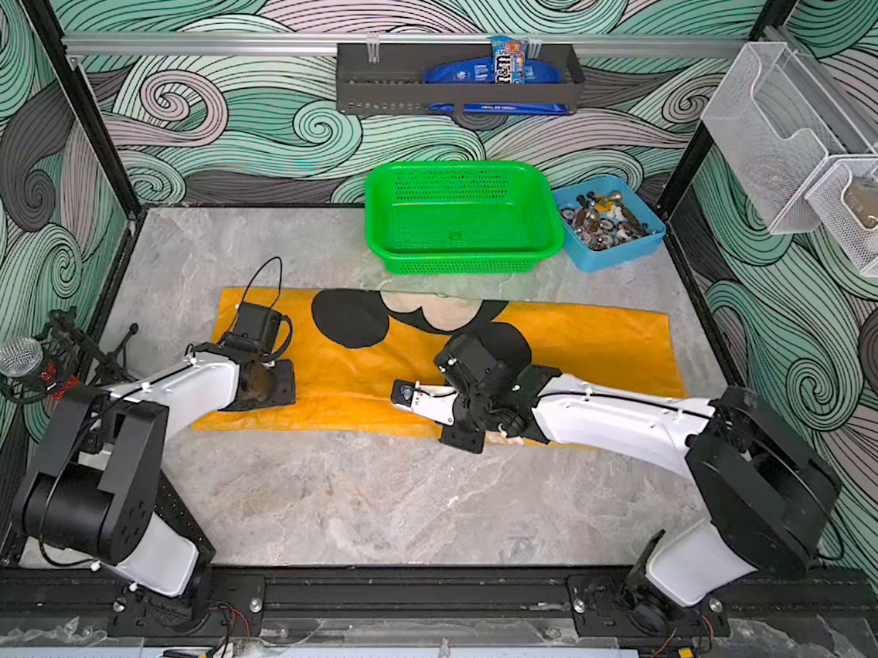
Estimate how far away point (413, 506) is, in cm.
83.6
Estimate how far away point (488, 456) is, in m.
0.882
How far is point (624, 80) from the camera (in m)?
1.051
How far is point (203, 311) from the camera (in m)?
1.063
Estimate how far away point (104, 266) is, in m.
1.171
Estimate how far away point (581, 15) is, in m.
0.955
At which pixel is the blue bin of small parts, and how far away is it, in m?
(606, 222), 1.199 m
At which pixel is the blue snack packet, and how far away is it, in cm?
(509, 62), 91.5 cm
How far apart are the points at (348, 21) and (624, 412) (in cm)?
75.8
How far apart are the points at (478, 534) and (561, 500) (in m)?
0.139
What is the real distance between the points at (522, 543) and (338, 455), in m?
0.296
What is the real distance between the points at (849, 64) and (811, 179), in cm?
20.6
